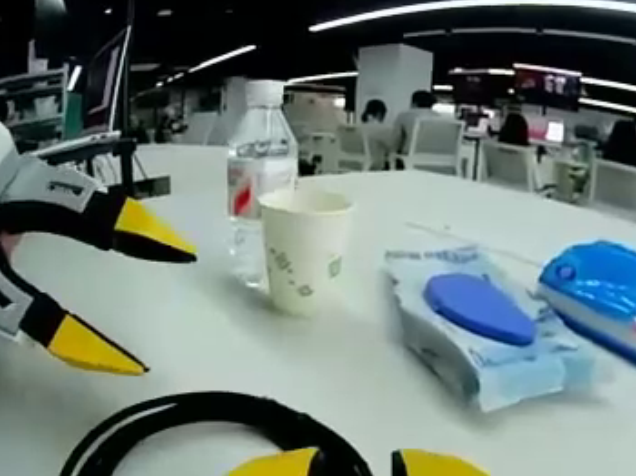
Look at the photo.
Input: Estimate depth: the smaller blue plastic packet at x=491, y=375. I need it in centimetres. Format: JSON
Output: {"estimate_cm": 18.7}
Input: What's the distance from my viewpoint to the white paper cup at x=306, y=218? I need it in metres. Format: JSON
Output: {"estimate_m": 0.253}
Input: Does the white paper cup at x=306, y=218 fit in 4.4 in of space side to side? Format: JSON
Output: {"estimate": true}
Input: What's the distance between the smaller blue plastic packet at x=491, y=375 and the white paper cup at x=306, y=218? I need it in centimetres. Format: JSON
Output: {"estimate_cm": 15.1}
